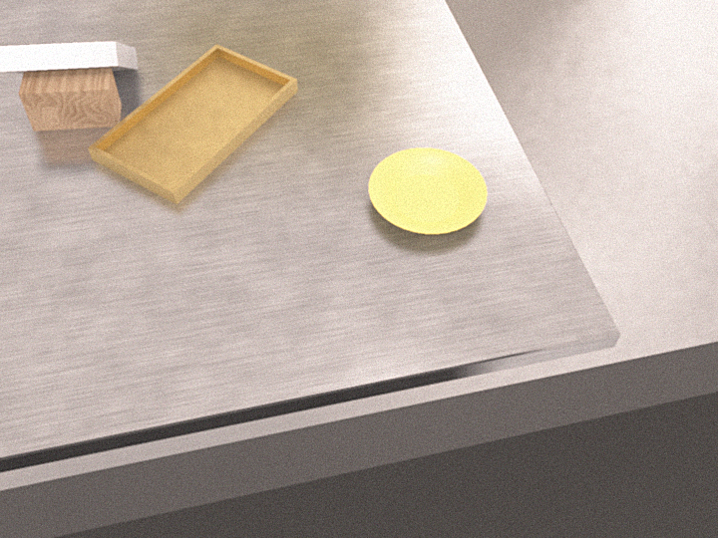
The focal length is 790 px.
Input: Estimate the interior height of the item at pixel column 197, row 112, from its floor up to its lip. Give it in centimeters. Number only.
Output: 1.5
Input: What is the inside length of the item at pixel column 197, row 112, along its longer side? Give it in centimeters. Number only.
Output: 24.8
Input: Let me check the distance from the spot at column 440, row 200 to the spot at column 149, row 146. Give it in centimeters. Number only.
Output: 38.7
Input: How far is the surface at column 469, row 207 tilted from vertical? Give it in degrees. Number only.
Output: 61
